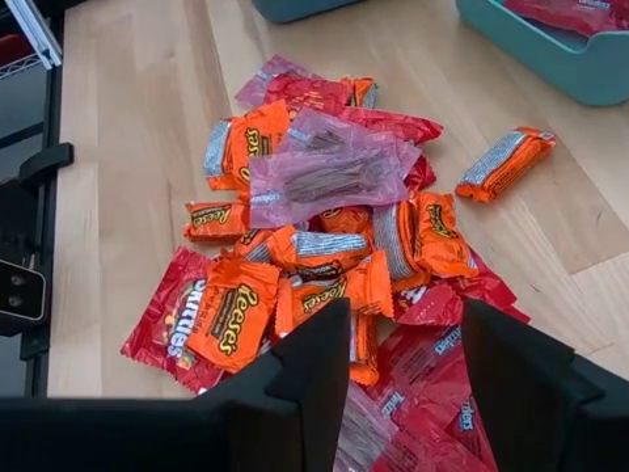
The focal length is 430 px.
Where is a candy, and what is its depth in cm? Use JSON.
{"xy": [526, 144], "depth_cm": 29.1}
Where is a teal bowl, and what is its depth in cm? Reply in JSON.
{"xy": [604, 66], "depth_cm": 27.1}
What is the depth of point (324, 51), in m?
0.407
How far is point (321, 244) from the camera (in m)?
0.281
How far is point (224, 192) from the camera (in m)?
0.356
